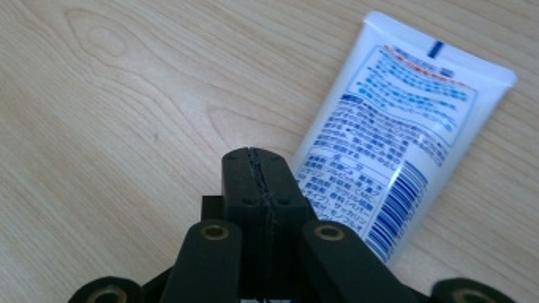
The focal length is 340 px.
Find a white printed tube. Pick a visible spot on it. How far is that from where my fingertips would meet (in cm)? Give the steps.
Where the fingertips would meet: pixel (247, 174), depth ≈ 11.2 cm
White printed tube: pixel (414, 95), depth ≈ 13.1 cm
Ahead = object depth - fingertip depth = 13.1 - 11.2 = 1.9 cm
Right of the fingertips ≈ 6.5 cm
Down from the fingertips ≈ -2.9 cm
Straight-line distance = √(ahead² + right² + down²) = √(1.9² + 6.5² + (-2.9)²) = 7.4 cm
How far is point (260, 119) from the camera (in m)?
0.147
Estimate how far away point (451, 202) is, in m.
0.127
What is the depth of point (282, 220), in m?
0.078
